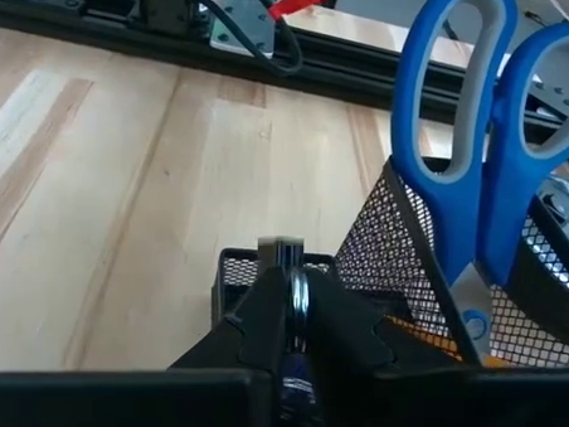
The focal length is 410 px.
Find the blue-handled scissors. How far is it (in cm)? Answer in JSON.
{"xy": [477, 195], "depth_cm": 13.5}
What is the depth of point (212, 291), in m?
0.197
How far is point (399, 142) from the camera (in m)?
0.132
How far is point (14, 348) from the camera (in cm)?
16.9
